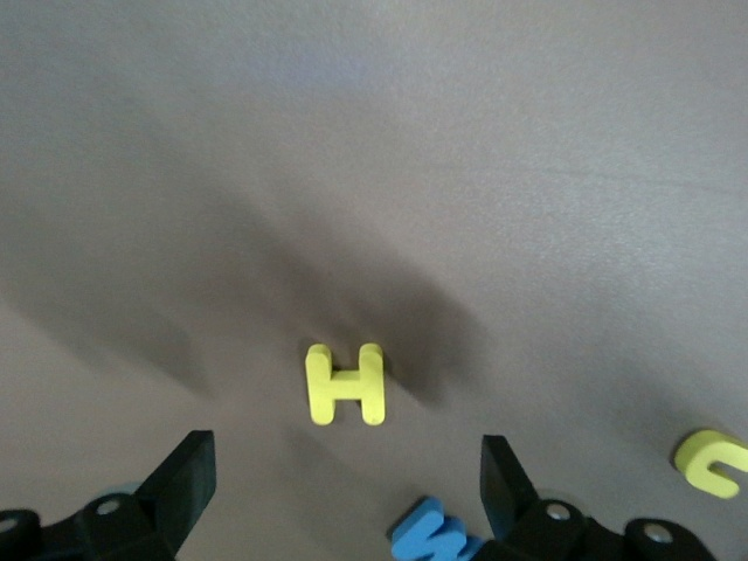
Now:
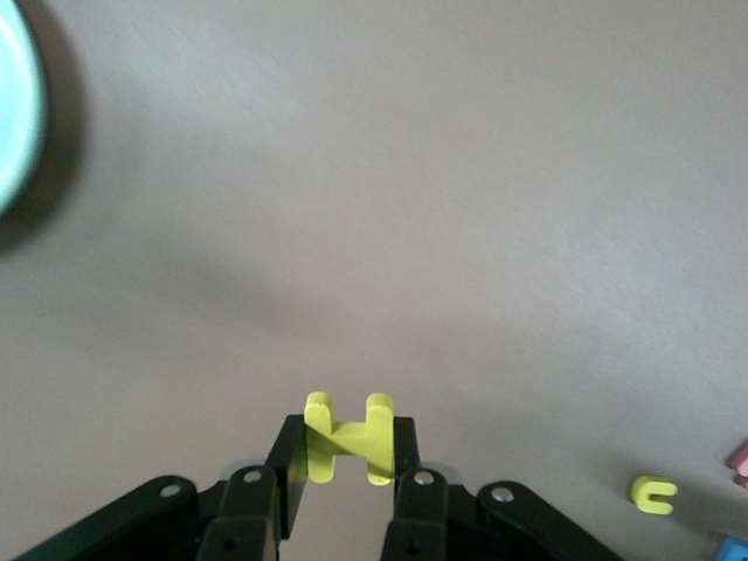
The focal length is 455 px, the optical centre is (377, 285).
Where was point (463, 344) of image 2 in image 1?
[501, 90]
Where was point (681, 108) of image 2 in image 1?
out of view
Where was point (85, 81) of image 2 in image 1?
out of view
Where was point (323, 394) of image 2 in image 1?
moved
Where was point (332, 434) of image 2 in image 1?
moved
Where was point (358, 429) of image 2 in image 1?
moved
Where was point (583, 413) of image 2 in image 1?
[665, 297]
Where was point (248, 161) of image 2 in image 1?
out of view
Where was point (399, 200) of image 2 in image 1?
out of view
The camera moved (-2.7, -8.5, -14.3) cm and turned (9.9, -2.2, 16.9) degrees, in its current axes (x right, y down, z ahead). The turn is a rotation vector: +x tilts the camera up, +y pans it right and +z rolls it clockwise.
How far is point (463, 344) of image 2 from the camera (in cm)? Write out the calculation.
Same point in image 1: (501, 90)
Lens distortion: small
Without the rotation = (501, 90) rotated by (-9.9, 2.2, -16.9) degrees = (464, 147)
Parallax in y = 147 - 344 = -197 px
Pixels from centre = 147 - 285 = -138 px
Depth = (focal length · move down - pixels from centre · move ahead) / parallax = (455 · (-8.5) - (-138) · (-14.3)) / (-197) = (-3867.5 - 1973.4) / (-197) = -5840.9 / (-197) = 29.6 cm
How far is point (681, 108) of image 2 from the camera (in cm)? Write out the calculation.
Same point in image 1: out of view, so can't triangulate
Estimated depth ≈ 27.0 cm
